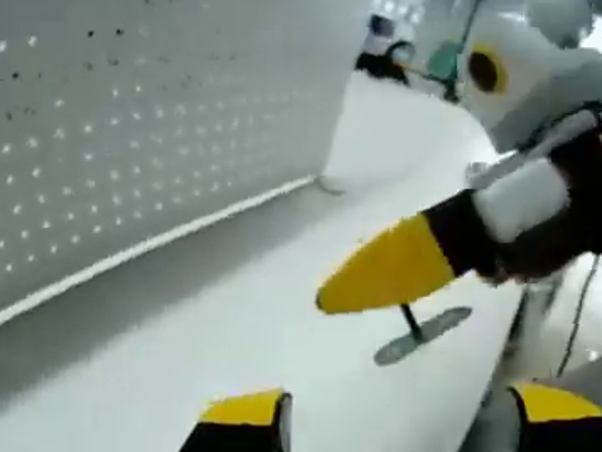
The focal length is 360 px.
Is the camera closer to the point at column 235, row 355 than to the point at column 344, row 53?
Answer: yep
Is the camera closer to the point at column 193, row 269 than to the point at column 252, row 5?
Answer: nope
Is the camera closer to the point at column 282, row 132 than to the point at column 489, row 7?
Answer: yep
What's the z-distance of the point at column 535, row 100 from the camera (inches)?
Answer: 4.9 inches
Judging from the image, how far is the point at column 235, row 355 from the point at column 252, row 5 (inches)?
Answer: 13.0 inches
